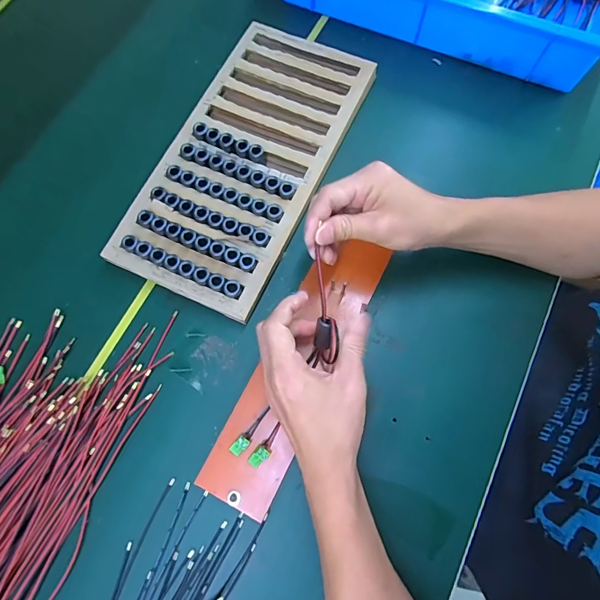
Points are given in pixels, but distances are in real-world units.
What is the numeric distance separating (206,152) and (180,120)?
0.174 meters

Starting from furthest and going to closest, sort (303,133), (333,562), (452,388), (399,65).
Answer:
(399,65) > (303,133) > (452,388) > (333,562)

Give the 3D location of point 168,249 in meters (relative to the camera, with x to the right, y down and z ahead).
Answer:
(-0.142, -0.054, 0.418)

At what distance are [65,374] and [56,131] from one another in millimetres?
307

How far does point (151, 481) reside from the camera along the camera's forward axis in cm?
36.8

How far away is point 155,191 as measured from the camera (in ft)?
1.390

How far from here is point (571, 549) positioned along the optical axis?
25.9cm

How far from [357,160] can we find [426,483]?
15.99 inches

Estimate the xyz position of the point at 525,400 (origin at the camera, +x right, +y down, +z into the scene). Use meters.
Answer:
(0.229, 0.102, 0.393)

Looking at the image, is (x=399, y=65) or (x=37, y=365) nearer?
(x=37, y=365)

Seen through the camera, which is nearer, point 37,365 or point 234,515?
point 234,515

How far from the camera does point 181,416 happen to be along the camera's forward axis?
0.386 metres

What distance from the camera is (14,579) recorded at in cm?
34.3

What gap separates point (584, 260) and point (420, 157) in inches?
9.78

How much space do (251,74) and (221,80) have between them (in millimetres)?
36

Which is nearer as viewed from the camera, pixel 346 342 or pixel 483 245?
pixel 346 342

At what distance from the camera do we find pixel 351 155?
0.532m

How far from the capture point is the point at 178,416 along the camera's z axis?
386 mm

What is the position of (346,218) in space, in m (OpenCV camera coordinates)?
(0.041, -0.073, 0.345)

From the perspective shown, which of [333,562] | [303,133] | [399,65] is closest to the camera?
[333,562]

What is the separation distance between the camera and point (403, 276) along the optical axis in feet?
1.392

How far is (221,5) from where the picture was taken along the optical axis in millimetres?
614

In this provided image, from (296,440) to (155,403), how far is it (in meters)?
0.161
